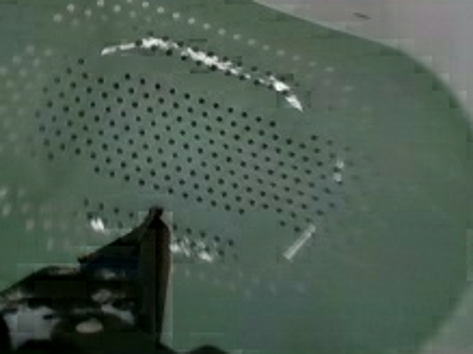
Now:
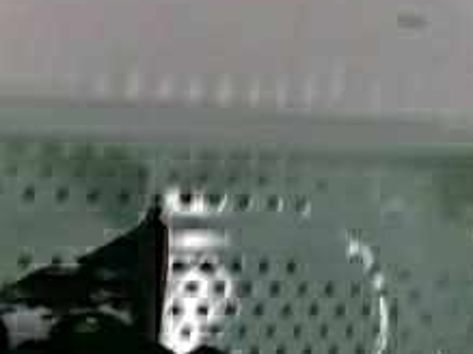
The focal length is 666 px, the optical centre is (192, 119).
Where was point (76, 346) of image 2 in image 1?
on the gripper
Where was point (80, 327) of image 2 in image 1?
on the gripper
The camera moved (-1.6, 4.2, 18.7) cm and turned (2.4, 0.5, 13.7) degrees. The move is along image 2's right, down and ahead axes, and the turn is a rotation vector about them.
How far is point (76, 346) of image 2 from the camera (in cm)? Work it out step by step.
Same point in image 1: it moves with the camera, so can't triangulate
Depth by eye ≈ 9.6 cm
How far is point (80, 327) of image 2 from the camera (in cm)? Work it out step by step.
Same point in image 1: it moves with the camera, so can't triangulate
Depth by eye ≈ 10.0 cm
